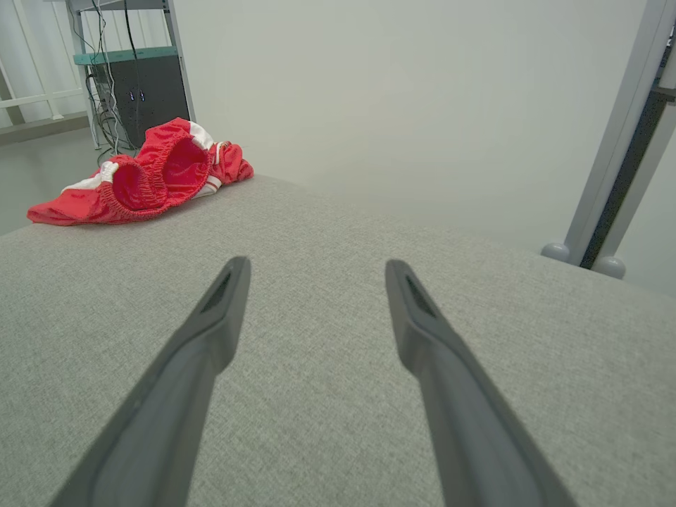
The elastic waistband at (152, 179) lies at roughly 39 cm from the camera.
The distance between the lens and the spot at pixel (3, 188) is 170 cm.
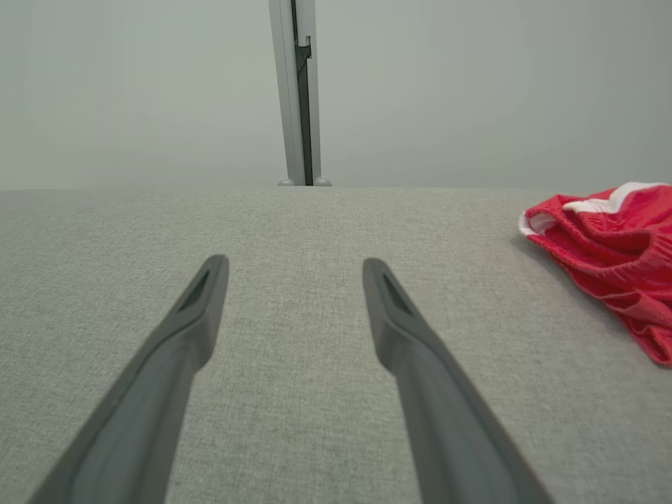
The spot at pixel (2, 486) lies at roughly 14 cm from the camera.
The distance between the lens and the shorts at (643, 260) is 20 cm.
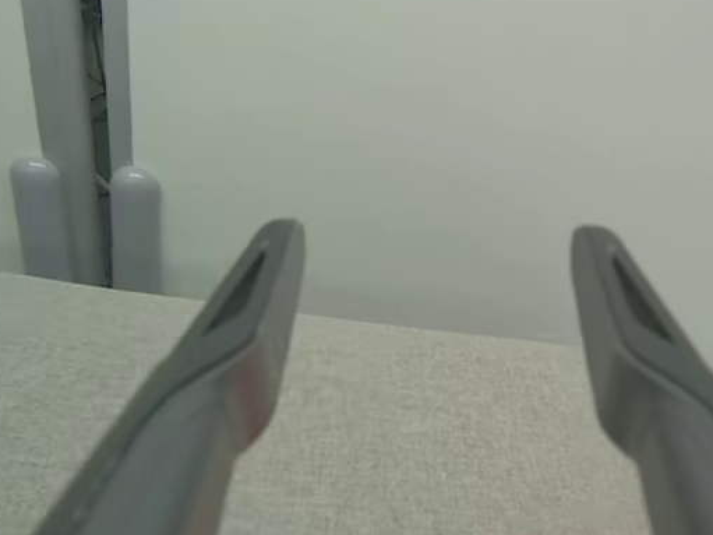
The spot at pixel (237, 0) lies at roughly 49 cm from the camera.
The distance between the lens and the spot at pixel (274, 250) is 10 cm.
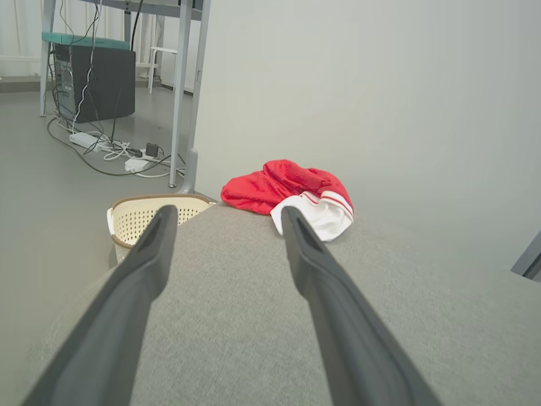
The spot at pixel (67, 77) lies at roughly 145 cm from the camera.
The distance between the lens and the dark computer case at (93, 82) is 150 cm.
